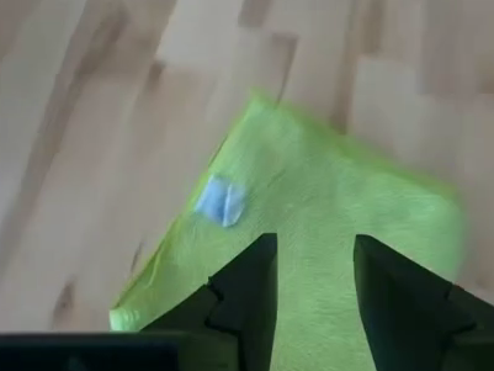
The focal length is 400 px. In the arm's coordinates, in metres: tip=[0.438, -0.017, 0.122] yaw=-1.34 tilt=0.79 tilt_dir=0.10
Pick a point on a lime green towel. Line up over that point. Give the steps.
Lime green towel: pixel (328, 194)
Spot straight below the gripper: (273, 305)
Error right in the image ≈ 0.031 m
Error up in the image ≈ 0.064 m
Image right, in the arm's axes = (cos(yaw), sin(yaw)) = (cos(-1.34), sin(-1.34)) = (0.229, -0.973)
Image up, in the arm's axes = (-sin(yaw), cos(yaw)) = (0.973, 0.229)
Move = error right · image right + error up · image up = 0.031 · (0.229, -0.973) + 0.064 · (0.973, 0.229) = (0.069, -0.016) m
Target = tip + move = (0.438, -0.017) + (0.069, -0.016) = (0.507, -0.033) m
Length of the move = √(0.069² + (-0.016)²) = 0.071 m
Lined up before the move (within 0.02 m)? 0.071 ≥ 0.02, so no
